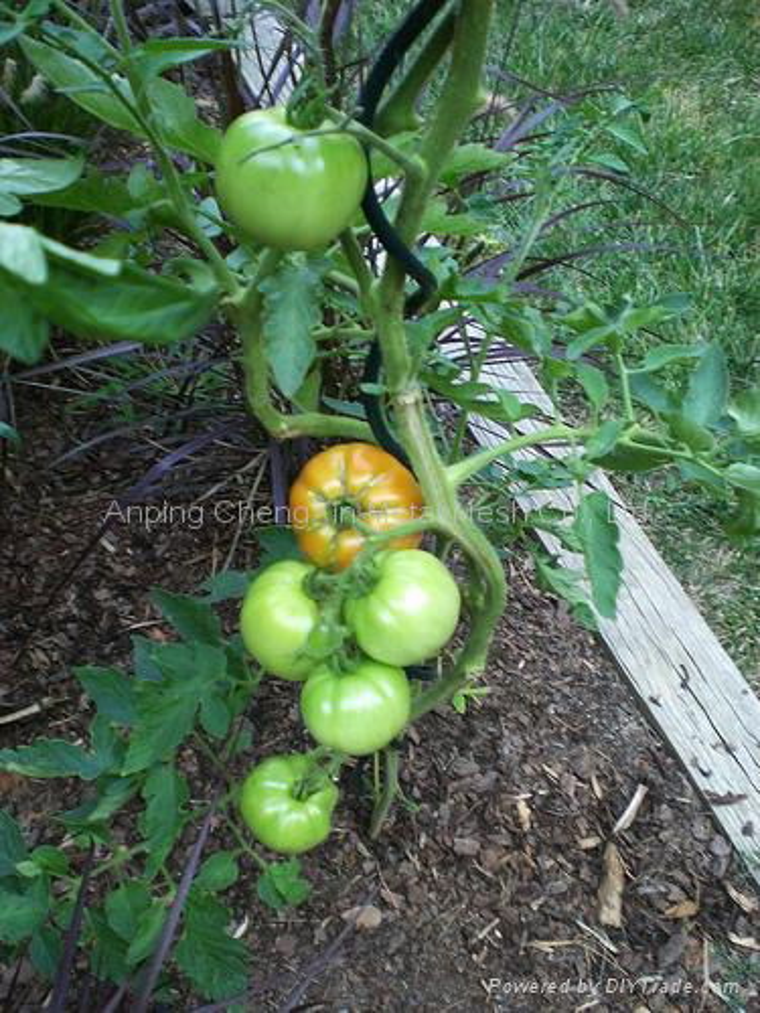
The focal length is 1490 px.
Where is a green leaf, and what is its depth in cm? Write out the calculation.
Position in the image: (118, 110)
Endpoints: (21, 45), (217, 144)
Size in the image = sqrt((217 - 21)^2 + (144 - 45)^2) = 220 px
Real size ≈ 11.5 cm
Depth = focal length * real size / size in the image = 1490 * 11.5 / 220 = 77.9 cm
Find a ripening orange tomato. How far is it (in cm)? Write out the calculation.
Position in the image: (351, 503)
Endpoints: (294, 529), (412, 475)
Size in the image = sqrt((412 - 294)^2 + (529 - 475)^2) = 130 px
Real size ≈ 7.4 cm
Depth = focal length * real size / size in the image = 1490 * 7.4 / 130 = 84.8 cm
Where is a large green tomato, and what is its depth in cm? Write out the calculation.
Position in the image: (288, 181)
Endpoints: (219, 152), (357, 207)
Size in the image = sqrt((357 - 219)^2 + (207 - 152)^2) = 149 px
Real size ≈ 6.8 cm
Depth = focal length * real size / size in the image = 1490 * 6.8 / 149 = 68.0 cm
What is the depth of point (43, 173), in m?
0.755
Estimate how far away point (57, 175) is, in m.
0.751
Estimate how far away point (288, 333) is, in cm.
74.3
